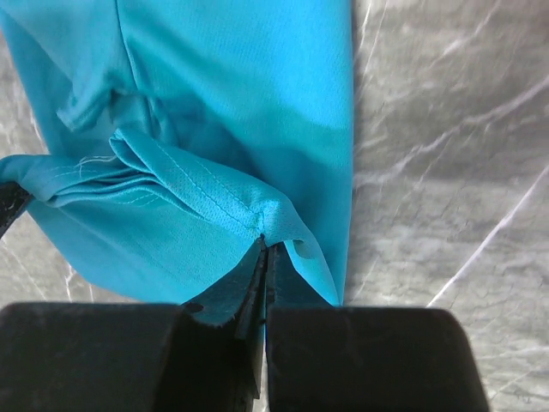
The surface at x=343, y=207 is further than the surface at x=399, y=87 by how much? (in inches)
My estimate is 1.1 inches.
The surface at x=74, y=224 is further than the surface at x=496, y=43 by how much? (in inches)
My estimate is 3.3 inches.
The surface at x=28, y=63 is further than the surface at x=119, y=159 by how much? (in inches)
My estimate is 1.9 inches.
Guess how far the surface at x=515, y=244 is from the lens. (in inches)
Close to 6.8 inches.
